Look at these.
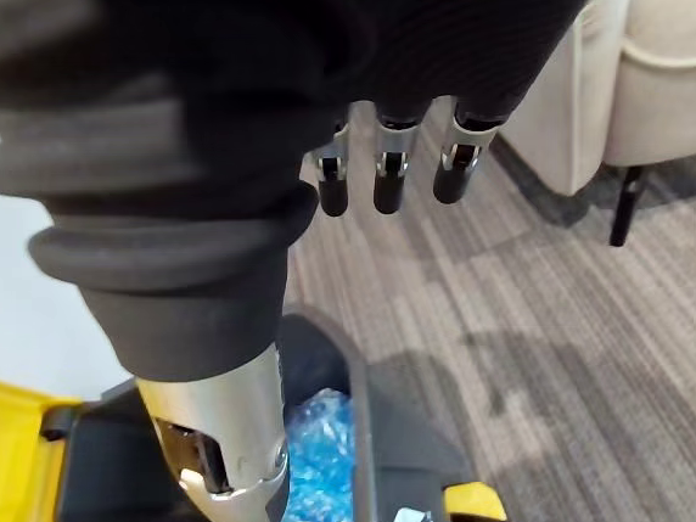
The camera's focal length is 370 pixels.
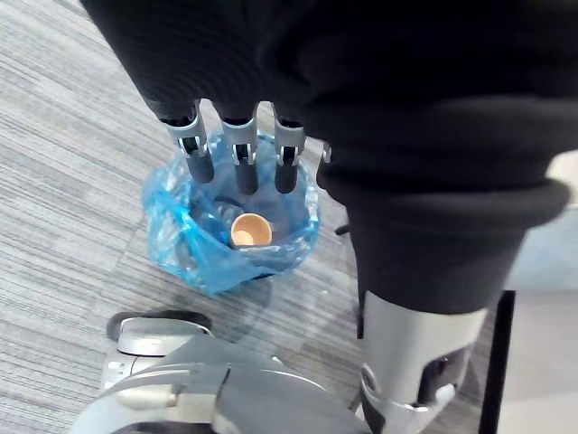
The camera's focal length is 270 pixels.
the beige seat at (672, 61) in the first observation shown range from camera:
31.0 cm
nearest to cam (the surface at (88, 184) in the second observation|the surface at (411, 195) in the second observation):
the surface at (411, 195) in the second observation
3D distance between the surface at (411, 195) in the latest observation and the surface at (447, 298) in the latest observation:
3.6 cm
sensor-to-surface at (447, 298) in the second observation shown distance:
7.5 cm
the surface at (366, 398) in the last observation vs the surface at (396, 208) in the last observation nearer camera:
the surface at (396, 208) in the last observation
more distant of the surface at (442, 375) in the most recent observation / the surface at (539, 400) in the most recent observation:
the surface at (539, 400) in the most recent observation
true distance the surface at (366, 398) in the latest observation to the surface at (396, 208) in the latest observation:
10.8 cm
